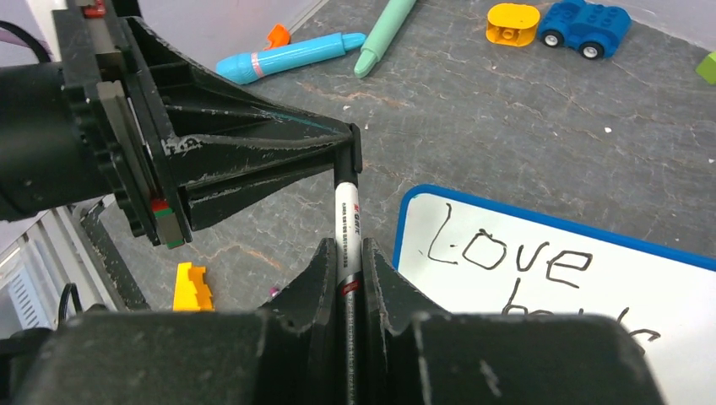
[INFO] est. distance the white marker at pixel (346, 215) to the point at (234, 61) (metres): 0.49
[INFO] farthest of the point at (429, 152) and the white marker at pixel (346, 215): point at (429, 152)
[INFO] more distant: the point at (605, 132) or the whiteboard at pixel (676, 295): point at (605, 132)
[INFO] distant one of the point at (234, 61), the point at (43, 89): point at (234, 61)
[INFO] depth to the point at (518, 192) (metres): 0.41
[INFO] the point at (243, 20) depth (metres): 0.61
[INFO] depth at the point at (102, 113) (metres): 0.11
